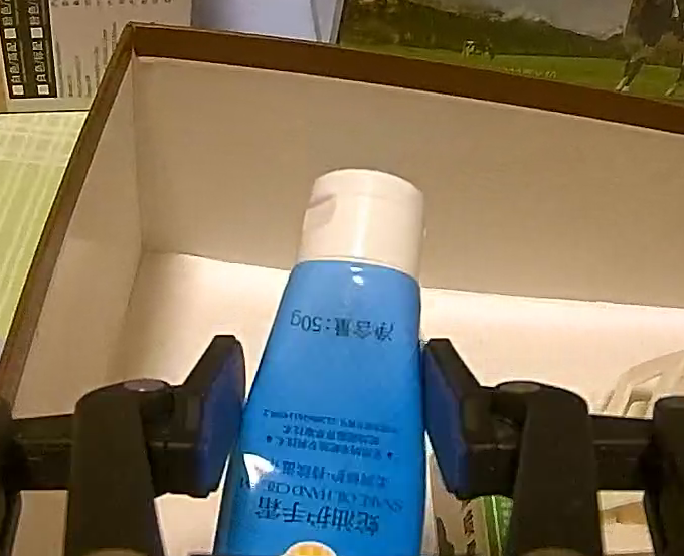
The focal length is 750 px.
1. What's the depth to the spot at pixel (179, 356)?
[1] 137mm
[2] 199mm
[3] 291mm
3
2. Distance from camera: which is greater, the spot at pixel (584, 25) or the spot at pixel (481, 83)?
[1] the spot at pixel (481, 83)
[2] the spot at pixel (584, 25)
2
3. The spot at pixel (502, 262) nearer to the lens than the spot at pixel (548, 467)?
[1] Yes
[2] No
2
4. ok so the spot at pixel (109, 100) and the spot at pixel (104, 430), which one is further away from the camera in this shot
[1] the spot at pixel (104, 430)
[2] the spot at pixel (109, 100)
2
